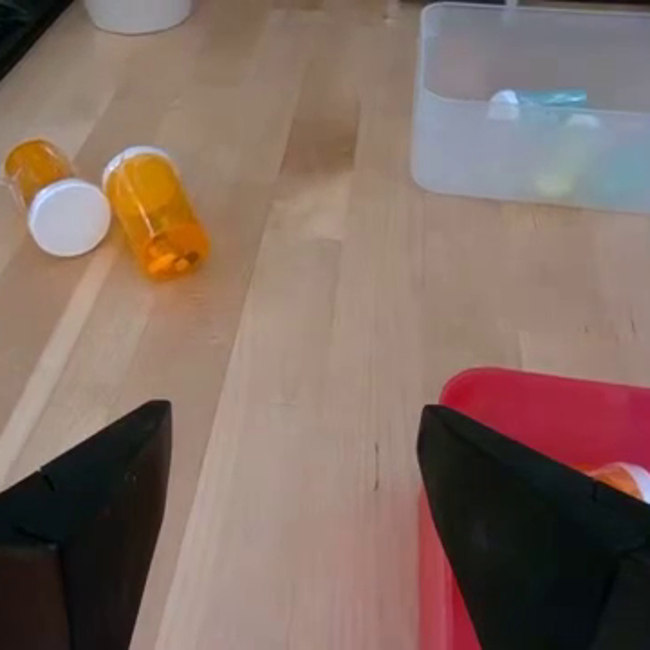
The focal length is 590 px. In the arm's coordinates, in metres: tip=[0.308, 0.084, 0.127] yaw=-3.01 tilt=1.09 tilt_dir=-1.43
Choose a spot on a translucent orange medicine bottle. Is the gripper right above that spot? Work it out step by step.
Translucent orange medicine bottle: pixel (145, 192)
Where the gripper would land: (281, 638)
Error right in the picture ≈ -0.067 m
Error up in the picture ≈ 0.210 m
Picture right, in the arm's axes = (cos(yaw), sin(yaw)) = (cos(-3.01), sin(-3.01)) = (-0.991, -0.131)
Picture up, in the arm's axes = (-sin(yaw), cos(yaw)) = (0.131, -0.991)
Move = error right · picture right + error up · picture up = -0.067 · (-0.991, -0.131) + 0.210 · (0.131, -0.991) = (0.094, -0.199) m
New position = tip + move = (0.308, 0.084) + (0.094, -0.199) = (0.402, -0.115) m
Length of the move = √(0.094² + (-0.199)²) = 0.220 m
Lined up (within 0.02 m)? 0.220 ≥ 0.02, so no
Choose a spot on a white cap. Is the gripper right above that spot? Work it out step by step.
White cap: pixel (69, 213)
Where the gripper would land: (281, 638)
Error right in the picture ≈ -0.109 m
Error up in the picture ≈ 0.203 m
Picture right, in the arm's axes = (cos(yaw), sin(yaw)) = (cos(-3.01), sin(-3.01)) = (-0.991, -0.131)
Picture up, in the arm's axes = (-sin(yaw), cos(yaw)) = (0.131, -0.991)
Move = error right · picture right + error up · picture up = -0.109 · (-0.991, -0.131) + 0.203 · (0.131, -0.991) = (0.135, -0.187) m
New position = tip + move = (0.308, 0.084) + (0.135, -0.187) = (0.443, -0.103) m
Length of the move = √(0.135² + (-0.187)²) = 0.231 m
Lined up (within 0.02 m)? 0.231 ≥ 0.02, so no
